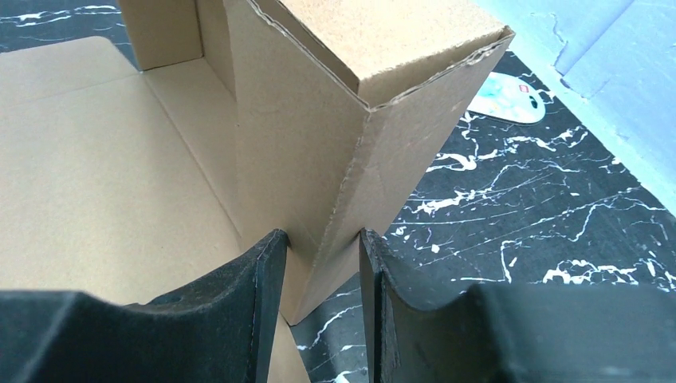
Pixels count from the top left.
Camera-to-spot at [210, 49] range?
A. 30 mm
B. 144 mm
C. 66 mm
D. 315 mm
D. 315 mm
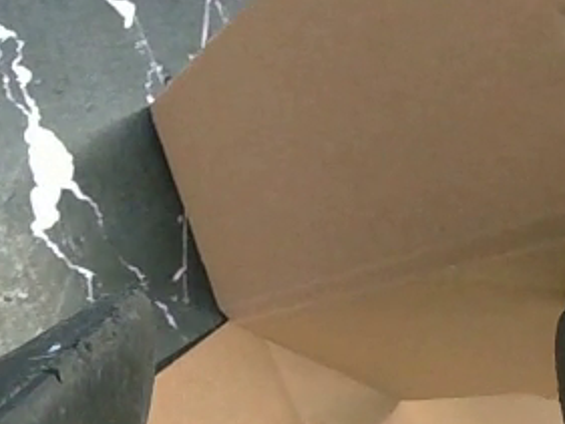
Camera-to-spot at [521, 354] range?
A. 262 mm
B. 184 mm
B. 184 mm
